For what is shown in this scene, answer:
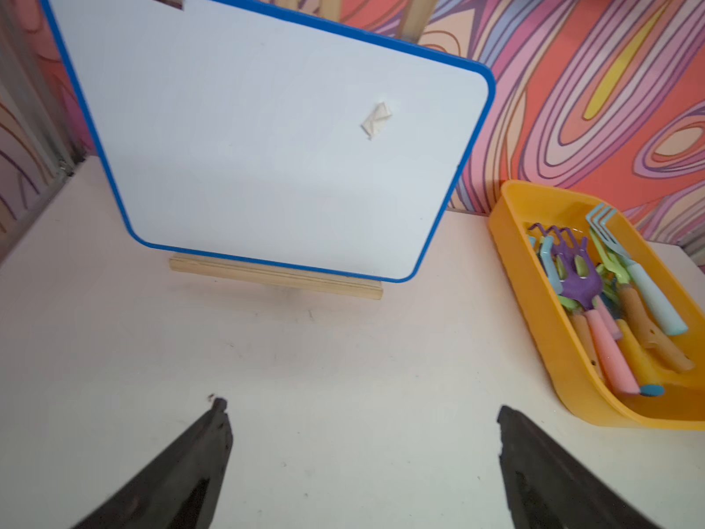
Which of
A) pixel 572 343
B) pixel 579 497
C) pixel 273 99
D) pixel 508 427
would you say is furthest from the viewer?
pixel 572 343

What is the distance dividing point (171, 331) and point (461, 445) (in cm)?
30.6

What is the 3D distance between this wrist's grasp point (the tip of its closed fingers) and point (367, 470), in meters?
0.21

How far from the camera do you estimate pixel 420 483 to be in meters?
0.27

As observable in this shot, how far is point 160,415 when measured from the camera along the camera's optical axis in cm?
25.6

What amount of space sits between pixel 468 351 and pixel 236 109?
0.34 metres

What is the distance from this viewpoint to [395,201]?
27.0 centimetres

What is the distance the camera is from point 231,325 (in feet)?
1.02

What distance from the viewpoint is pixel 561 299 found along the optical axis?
0.43 m

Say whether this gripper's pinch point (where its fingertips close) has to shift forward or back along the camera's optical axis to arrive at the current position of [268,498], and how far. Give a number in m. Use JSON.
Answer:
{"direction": "forward", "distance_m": 0.144}

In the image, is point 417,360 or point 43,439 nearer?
point 43,439

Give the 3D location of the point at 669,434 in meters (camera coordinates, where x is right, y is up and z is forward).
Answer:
(0.388, -0.194, 0.353)

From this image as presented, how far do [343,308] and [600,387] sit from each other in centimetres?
27.4

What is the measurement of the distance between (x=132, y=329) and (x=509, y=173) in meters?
0.58

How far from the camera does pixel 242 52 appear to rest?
196 millimetres

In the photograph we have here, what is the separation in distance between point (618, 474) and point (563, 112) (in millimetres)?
449

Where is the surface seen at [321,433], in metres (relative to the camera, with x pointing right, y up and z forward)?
(-0.027, -0.145, 0.274)

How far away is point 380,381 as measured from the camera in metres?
0.31

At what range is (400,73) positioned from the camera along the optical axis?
0.20 metres

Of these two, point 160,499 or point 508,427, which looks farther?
point 508,427

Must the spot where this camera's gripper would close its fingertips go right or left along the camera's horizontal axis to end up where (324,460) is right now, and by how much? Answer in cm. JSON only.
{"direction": "left", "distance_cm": 2.6}

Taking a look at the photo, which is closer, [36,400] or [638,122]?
[36,400]

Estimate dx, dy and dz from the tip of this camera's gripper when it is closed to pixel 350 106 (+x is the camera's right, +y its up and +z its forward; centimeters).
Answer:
(-0.4, 15.9, 12.2)

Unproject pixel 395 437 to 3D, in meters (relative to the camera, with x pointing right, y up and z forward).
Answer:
(0.042, -0.155, 0.285)

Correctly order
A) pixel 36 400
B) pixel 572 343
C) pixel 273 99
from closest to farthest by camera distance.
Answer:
pixel 273 99
pixel 36 400
pixel 572 343

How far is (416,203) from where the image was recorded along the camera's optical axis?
0.889 ft

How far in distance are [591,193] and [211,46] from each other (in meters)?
0.66
